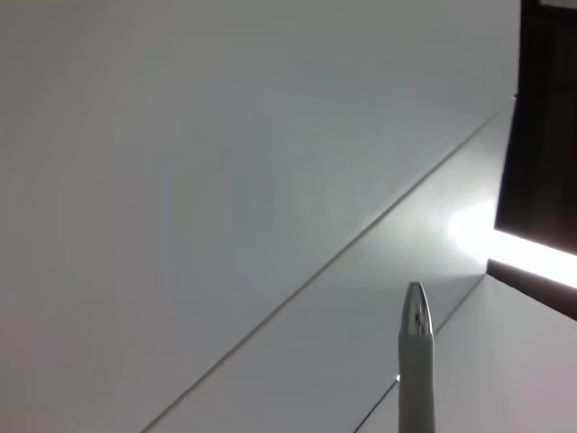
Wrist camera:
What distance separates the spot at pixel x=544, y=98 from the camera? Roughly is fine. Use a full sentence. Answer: The spot at pixel x=544, y=98 has a depth from the camera of 3625 millimetres.
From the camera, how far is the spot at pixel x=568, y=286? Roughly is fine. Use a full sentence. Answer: The camera sees the spot at pixel x=568, y=286 at a depth of 3261 millimetres.
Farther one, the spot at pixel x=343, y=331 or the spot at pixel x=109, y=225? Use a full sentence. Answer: In terms of distance to the camera, between the spot at pixel x=343, y=331 and the spot at pixel x=109, y=225 the larger belongs to the spot at pixel x=343, y=331.
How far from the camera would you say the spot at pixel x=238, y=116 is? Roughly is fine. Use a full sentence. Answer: The spot at pixel x=238, y=116 has a depth from the camera of 453 millimetres.
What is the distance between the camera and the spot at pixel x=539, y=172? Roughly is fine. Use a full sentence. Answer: Looking through the camera, the spot at pixel x=539, y=172 is about 3850 millimetres away.
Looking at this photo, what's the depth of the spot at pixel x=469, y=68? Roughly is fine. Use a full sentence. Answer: The picture puts the spot at pixel x=469, y=68 at a depth of 749 millimetres.
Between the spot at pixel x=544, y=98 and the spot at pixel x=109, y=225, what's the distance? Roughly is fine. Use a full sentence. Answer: The spot at pixel x=544, y=98 and the spot at pixel x=109, y=225 sit about 3798 millimetres from each other.
